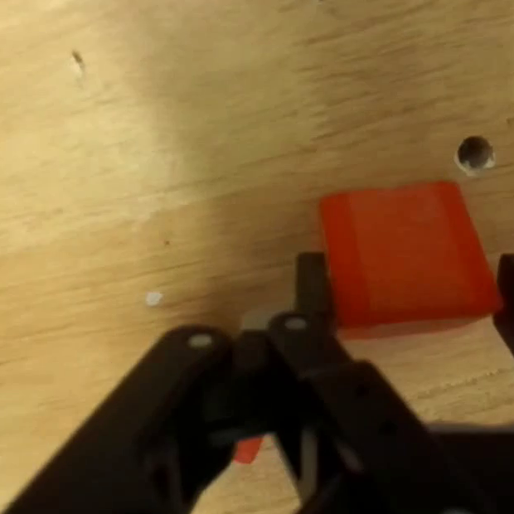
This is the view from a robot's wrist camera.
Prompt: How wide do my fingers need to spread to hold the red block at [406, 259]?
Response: 3.9 centimetres

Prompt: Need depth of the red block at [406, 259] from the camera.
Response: 15.3 centimetres

